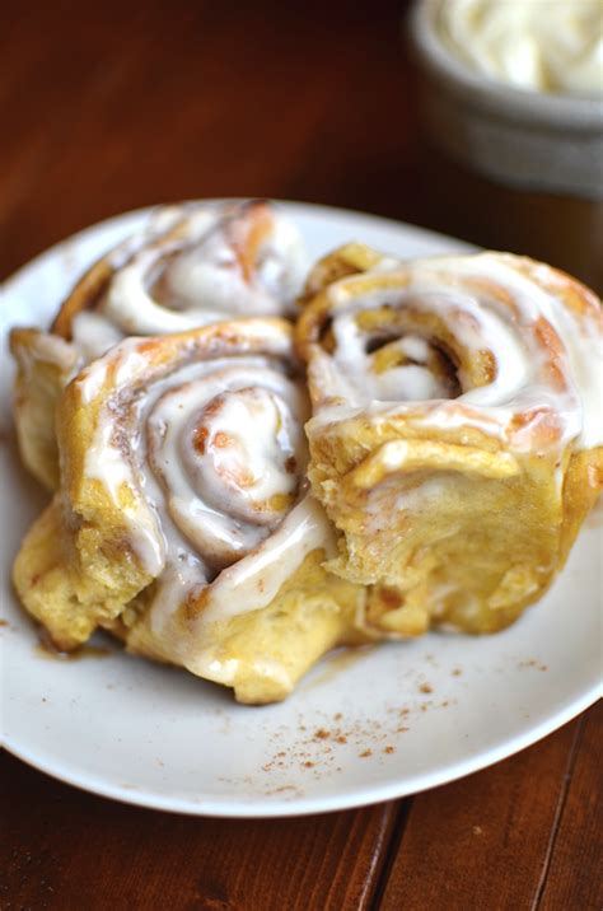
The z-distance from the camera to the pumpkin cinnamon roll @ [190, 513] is 432 mm.
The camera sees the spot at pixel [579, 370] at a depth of 443 mm.
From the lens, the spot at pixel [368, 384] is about 452 mm away.
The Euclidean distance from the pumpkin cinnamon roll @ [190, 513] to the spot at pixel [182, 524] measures 3 mm.
